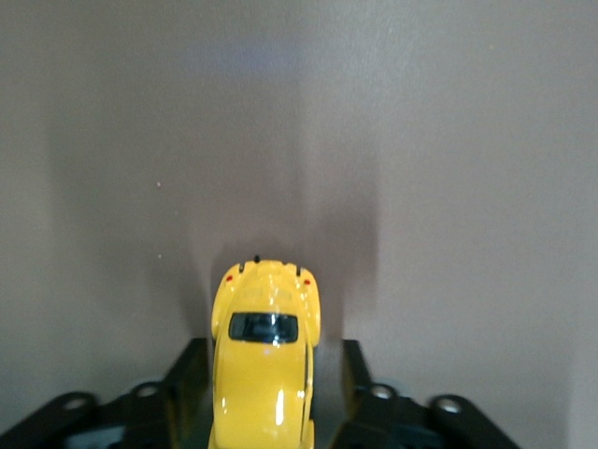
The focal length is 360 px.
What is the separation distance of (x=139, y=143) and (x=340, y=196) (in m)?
0.092

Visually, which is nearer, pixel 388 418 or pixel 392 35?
pixel 388 418

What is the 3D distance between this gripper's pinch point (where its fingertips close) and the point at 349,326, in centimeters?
3.7

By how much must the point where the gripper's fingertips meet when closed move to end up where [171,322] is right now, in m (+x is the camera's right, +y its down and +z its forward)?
(-0.050, -0.015, 0.005)

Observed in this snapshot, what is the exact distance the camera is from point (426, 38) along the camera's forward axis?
6.15 inches

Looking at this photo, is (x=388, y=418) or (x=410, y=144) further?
(x=410, y=144)

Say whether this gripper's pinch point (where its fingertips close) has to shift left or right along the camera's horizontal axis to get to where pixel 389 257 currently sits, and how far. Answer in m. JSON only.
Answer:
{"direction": "right", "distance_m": 0.051}

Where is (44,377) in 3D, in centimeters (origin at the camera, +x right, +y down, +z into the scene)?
(-12.3, 7.2, 17.1)

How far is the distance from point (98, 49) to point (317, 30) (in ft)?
0.311

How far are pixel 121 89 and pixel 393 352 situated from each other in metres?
0.172

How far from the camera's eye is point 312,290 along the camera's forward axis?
6.07 inches

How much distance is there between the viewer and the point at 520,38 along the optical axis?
157mm

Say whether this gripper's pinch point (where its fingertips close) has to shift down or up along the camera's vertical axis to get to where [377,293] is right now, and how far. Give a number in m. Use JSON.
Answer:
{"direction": "up", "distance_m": 0.028}

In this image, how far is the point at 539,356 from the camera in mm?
174

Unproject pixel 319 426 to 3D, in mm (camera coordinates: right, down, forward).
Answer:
(9, 98, 176)

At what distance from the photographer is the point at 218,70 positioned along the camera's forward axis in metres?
0.156

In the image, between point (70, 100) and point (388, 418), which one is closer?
point (388, 418)

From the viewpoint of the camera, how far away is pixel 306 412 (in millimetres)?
142

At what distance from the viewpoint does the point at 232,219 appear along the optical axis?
16.4 centimetres

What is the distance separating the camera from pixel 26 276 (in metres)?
0.165

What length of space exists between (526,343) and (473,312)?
0.031 meters

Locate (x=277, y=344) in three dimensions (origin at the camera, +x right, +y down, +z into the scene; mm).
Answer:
(-9, 45, 137)

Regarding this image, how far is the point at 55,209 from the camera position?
162 mm

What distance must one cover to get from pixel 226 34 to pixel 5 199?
0.406 ft

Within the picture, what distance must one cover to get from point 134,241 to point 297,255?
2.95 inches
